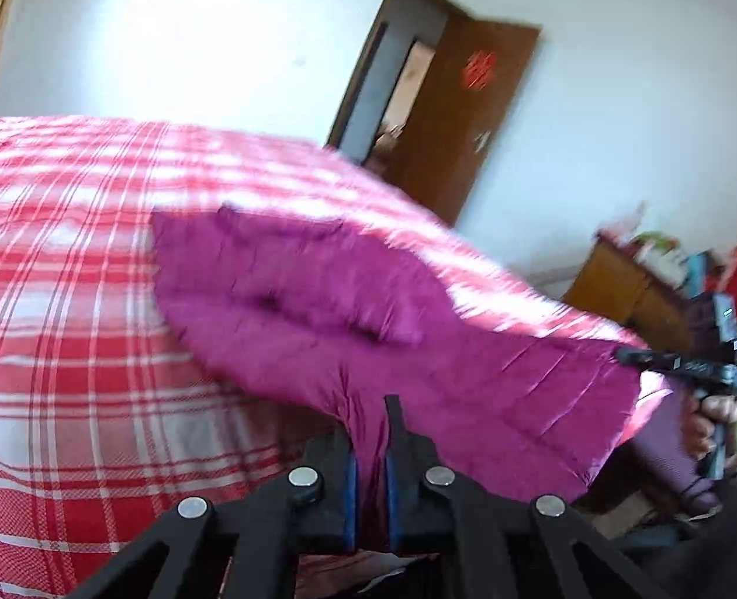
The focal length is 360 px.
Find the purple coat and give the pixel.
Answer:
[485,372]

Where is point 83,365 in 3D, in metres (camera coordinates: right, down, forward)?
(-0.238, 0.053, 0.227)

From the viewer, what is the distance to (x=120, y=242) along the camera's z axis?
0.388m

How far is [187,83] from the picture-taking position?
174.1cm

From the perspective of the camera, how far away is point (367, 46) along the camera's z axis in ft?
7.084

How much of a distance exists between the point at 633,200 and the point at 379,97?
325.3 cm

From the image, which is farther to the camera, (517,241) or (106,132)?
(517,241)

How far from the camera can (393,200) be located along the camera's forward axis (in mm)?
1011

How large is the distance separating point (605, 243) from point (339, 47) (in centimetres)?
211.6

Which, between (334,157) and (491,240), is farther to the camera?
(491,240)

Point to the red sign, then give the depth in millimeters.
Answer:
(480,72), 2212 millimeters

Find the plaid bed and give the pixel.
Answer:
[29, 331]

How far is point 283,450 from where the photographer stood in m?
0.249

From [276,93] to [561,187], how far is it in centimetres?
196.4

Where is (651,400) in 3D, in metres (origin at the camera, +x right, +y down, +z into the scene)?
(0.539, 0.186, 0.505)

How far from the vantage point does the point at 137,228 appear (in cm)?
43.1

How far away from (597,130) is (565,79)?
0.436m

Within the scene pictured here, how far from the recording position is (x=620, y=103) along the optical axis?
59.27 inches

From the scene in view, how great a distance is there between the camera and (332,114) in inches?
95.22

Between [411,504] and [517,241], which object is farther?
[517,241]

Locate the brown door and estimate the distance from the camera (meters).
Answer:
(456, 127), 2.450 meters
